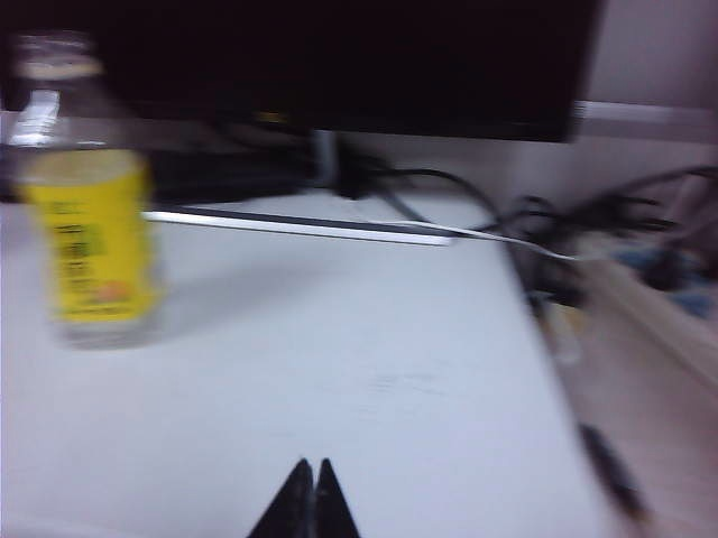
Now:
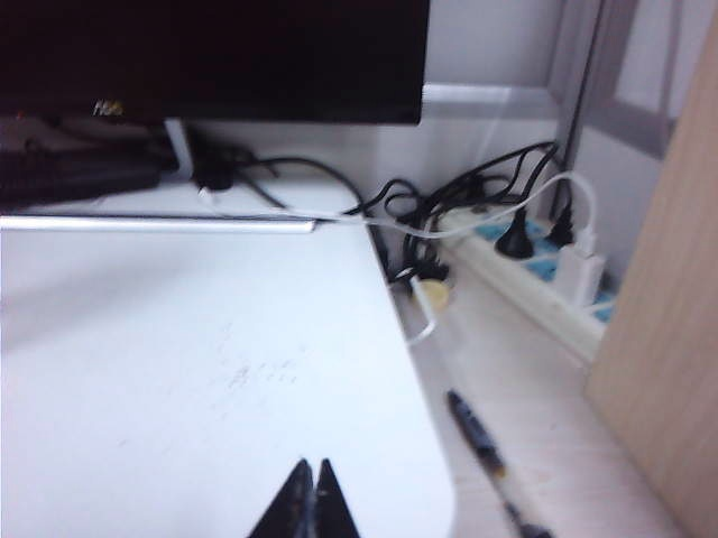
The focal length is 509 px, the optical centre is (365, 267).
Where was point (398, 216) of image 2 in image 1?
[535, 236]
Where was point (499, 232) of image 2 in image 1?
[643, 260]
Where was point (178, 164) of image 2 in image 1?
[322, 171]
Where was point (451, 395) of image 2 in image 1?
[586, 430]
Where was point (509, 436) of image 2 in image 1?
[651, 480]
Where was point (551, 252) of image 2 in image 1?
[704, 287]
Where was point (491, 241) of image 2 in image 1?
[634, 269]
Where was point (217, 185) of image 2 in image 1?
[355, 193]
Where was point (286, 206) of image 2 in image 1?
[421, 218]
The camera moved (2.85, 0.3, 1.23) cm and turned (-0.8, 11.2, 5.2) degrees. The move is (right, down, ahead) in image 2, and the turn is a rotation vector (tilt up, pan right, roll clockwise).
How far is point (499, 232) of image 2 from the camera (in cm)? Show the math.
Match in image 1: (643, 260)
Lens distortion: small
Without the rotation = (643, 260) rotated by (0.8, -11.2, -5.2) degrees = (523, 235)
Disparity in x = 523 - 499 = 24 px
Pixels from centre = 523 - 365 = 158 px
Depth = (focal length * move right - pixels from centre * move ahead) / disparity = (509 * 2.85 - 158 * 1.23) / 24 = (1450.65 - 194.34) / 24 = 1256.31 / 24 = 52.3 cm
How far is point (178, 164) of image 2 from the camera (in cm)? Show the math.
Match in image 1: (322, 171)
Lens distortion: small
Without the rotation = (322, 171) rotated by (0.8, -11.2, -5.2) degrees = (209, 169)
Disparity in x = 209 - 178 = 31 px
Pixels from centre = 209 - 365 = -156 px
Depth = (focal length * move right - pixels from centre * move ahead) / disparity = (509 * 2.85 - (-156) * 1.23) / 31 = (1450.65 - (-191.88)) / 31 = 1642.53 / 31 = 53.0 cm
